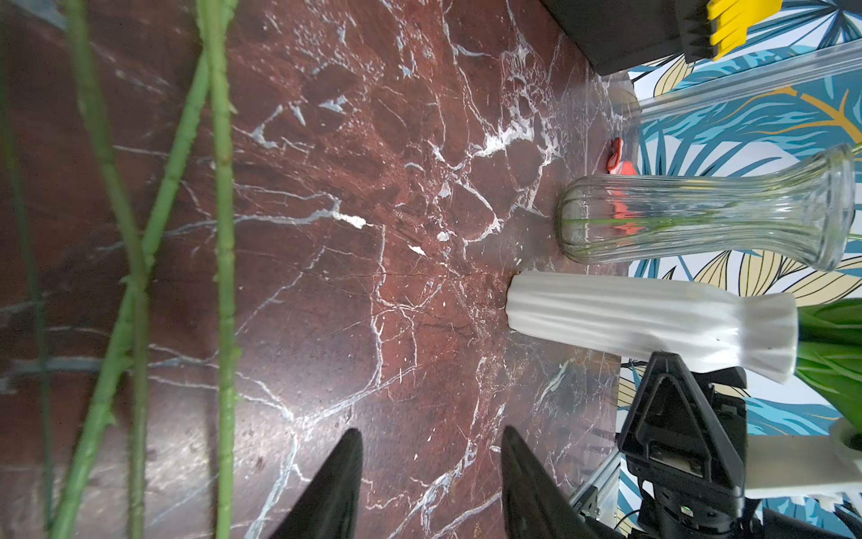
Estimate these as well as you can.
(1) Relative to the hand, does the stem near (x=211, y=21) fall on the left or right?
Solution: left
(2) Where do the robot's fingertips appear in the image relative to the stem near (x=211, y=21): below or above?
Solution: below
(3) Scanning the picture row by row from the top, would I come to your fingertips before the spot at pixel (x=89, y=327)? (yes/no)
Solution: no
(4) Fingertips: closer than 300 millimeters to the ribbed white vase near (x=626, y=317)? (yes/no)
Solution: yes
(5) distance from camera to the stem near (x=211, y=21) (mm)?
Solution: 114
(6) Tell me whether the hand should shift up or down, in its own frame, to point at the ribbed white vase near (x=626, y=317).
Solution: down
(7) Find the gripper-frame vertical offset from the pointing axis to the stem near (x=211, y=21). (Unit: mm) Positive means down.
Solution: -115
